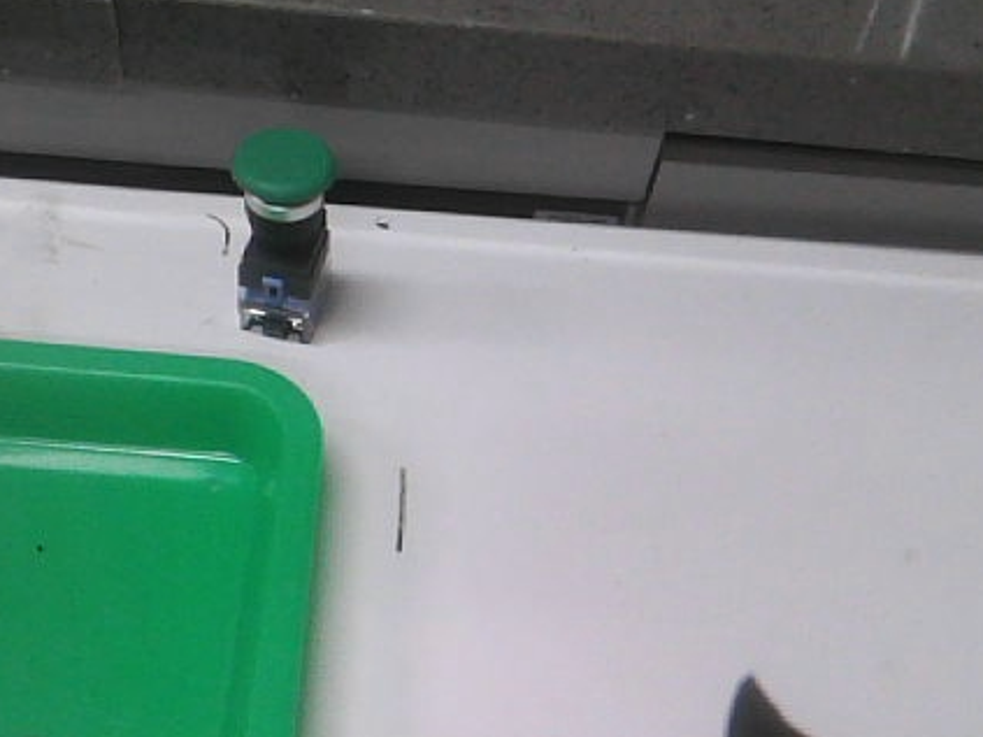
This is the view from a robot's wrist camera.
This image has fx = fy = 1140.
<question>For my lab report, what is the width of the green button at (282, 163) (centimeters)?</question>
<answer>About 3.7 cm</answer>
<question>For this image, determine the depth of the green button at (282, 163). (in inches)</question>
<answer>About 16.3 in</answer>
